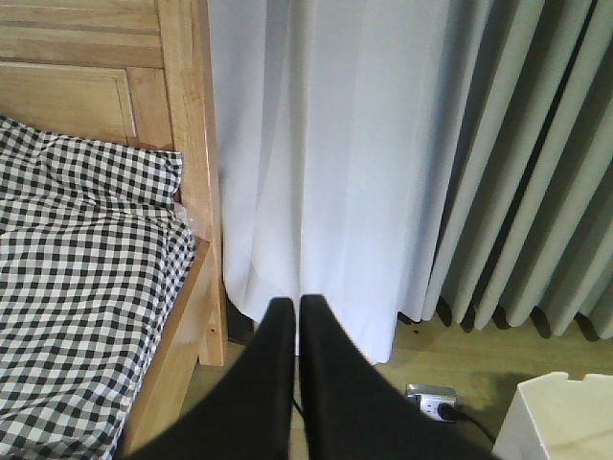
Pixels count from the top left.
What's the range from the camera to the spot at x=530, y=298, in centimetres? 127.2 centimeters
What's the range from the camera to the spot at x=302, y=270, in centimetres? 102.0 centimeters
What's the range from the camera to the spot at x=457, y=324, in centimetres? 137.6 centimeters
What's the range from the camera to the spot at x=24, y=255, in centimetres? 69.3 centimeters
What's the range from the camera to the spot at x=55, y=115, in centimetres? 85.8 centimeters
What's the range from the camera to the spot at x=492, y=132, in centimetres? 100.8 centimeters
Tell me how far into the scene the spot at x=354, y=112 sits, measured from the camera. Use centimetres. 90.7 centimeters
